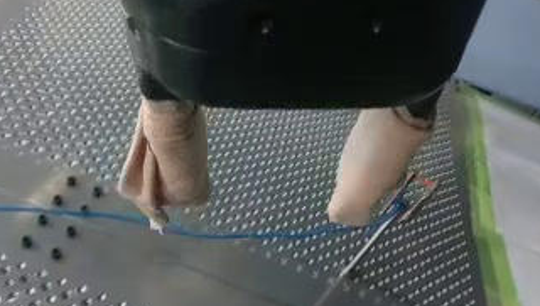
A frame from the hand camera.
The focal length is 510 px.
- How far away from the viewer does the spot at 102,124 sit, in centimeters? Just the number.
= 63.8
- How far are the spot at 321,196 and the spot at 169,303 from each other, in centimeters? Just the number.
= 27.3
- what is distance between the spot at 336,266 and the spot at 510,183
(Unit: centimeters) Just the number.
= 45.1
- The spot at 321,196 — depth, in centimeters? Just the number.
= 69.5
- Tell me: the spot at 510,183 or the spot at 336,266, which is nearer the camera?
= spot at 336,266
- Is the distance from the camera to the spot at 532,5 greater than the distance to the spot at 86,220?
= Yes.
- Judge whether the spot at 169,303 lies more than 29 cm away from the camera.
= Yes.
